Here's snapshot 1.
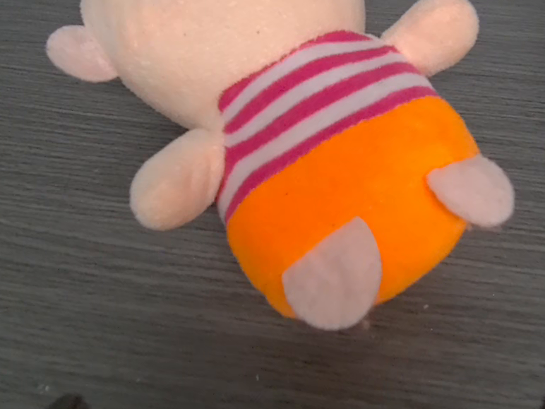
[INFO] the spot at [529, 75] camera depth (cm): 23.8
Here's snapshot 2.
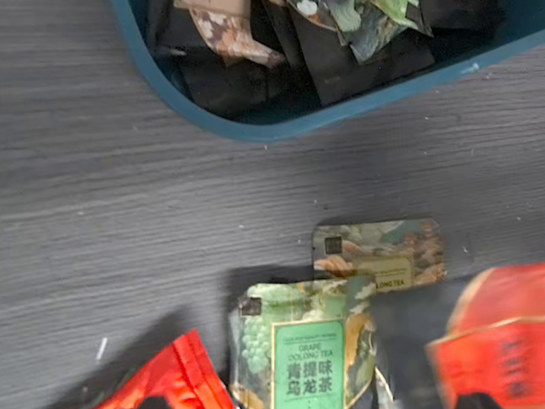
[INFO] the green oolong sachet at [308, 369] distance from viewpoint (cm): 23.8
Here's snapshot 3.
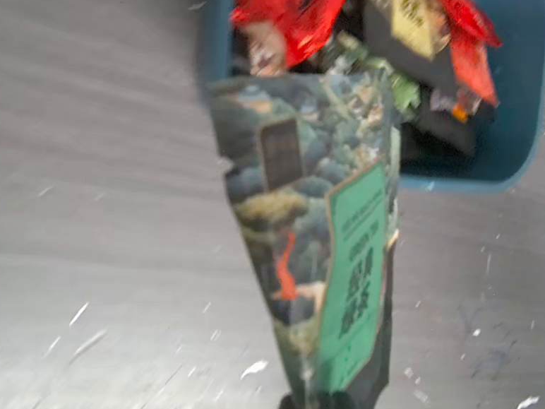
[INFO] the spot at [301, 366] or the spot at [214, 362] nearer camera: spot at [301, 366]
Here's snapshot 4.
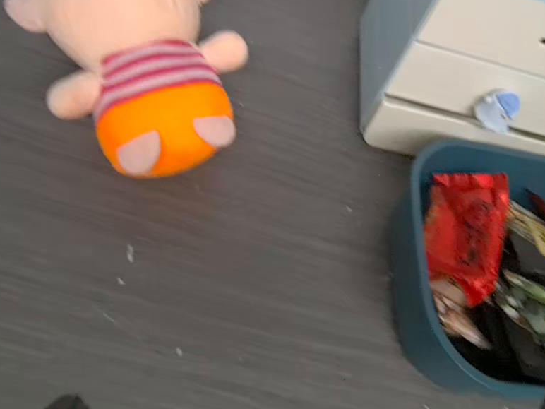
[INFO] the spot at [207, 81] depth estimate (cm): 31.9
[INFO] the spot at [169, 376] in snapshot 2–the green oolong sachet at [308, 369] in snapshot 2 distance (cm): 6.7
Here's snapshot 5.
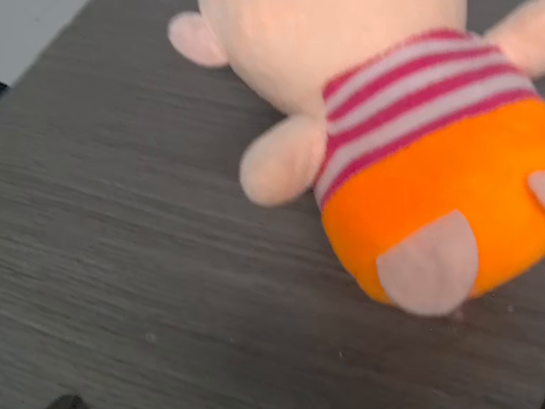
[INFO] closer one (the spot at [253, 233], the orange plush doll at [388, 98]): orange plush doll at [388, 98]
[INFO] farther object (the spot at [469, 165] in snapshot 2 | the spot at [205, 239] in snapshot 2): spot at [469, 165] in snapshot 2
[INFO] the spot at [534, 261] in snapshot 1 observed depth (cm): 18.3
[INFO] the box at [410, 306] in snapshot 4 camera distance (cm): 30.4
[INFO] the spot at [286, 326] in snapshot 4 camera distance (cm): 32.3
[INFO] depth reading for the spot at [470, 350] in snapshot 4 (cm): 32.4
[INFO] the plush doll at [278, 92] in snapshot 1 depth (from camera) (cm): 14.9
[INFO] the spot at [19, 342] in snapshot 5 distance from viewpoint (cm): 19.6
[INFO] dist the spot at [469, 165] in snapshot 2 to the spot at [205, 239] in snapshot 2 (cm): 16.3
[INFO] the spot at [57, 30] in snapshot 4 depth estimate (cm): 31.8
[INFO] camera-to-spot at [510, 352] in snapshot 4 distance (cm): 30.3
